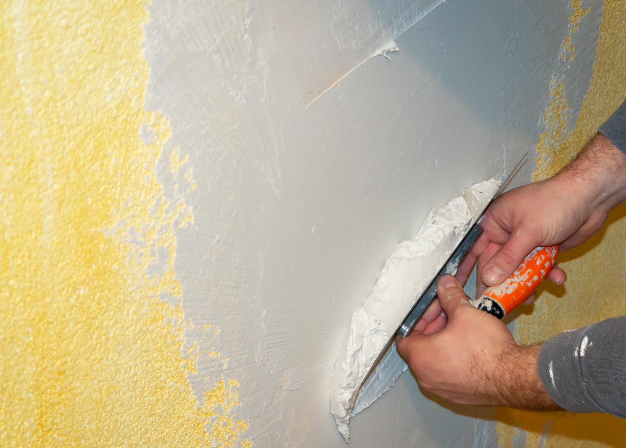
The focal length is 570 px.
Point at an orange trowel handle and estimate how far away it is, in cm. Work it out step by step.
Location: (518, 282)
Edges: (484, 310), (557, 249)
Span in pixels = √((557 - 484)² + (310 - 249)²) = 95 px
Real span ≈ 12.1 cm
Distance = focal length × real span / span in pixels = 570 × 12.1 / 95 = 72.6 cm
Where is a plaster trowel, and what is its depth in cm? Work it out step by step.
Location: (486, 302)
Edges: (351, 413), (556, 246)
Span in pixels = √((556 - 351)² + (413 - 246)²) = 264 px
Real span ≈ 33.0 cm
Distance = focal length × real span / span in pixels = 570 × 33.0 / 264 = 71.2 cm
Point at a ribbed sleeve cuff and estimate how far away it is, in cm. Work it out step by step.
Location: (563, 372)
Edges: (553, 337), (575, 412)
Span in pixels = √((575 - 553)² + (412 - 337)²) = 78 px
Real span ≈ 8.0 cm
Distance = focal length × real span / span in pixels = 570 × 8.0 / 78 = 58.5 cm
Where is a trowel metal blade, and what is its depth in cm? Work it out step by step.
Location: (388, 354)
Edges: (353, 414), (526, 153)
Span in pixels = √((526 - 353)² + (414 - 153)²) = 313 px
Real span ≈ 38.4 cm
Distance = focal length × real span / span in pixels = 570 × 38.4 / 313 = 69.9 cm
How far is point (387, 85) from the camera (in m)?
0.575
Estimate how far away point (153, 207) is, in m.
0.439
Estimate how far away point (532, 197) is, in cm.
77.4
